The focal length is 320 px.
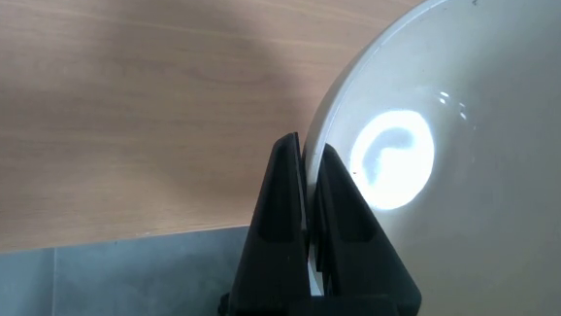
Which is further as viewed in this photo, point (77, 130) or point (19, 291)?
point (19, 291)

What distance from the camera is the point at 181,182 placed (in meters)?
0.22

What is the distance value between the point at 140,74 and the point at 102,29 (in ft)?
0.12

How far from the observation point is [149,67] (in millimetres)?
224

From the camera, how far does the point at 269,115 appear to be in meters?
0.26

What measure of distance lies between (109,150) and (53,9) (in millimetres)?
99

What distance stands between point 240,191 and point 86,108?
114mm

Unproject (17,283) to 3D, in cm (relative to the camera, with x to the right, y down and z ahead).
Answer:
(-51.2, 24.4, 60.9)

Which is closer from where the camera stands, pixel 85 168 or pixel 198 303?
pixel 85 168

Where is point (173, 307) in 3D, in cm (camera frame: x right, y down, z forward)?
(-30.1, 41.9, 87.9)

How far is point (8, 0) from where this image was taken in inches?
7.80

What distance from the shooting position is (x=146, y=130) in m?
0.21

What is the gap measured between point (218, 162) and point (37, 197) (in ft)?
0.36

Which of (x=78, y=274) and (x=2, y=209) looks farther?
(x=78, y=274)

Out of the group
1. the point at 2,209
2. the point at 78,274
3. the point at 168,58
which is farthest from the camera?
the point at 78,274

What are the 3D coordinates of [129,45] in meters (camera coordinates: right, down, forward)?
(-0.105, -0.079, 0.221)

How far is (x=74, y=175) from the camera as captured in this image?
0.19m

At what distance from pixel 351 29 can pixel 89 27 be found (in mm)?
217

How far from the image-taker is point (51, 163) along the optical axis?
0.627 feet

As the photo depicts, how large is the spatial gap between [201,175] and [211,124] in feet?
0.13

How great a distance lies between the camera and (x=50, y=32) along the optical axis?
0.20 m

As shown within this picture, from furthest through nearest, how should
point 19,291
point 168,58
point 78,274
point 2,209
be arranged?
point 78,274 > point 19,291 > point 168,58 > point 2,209

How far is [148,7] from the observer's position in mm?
230
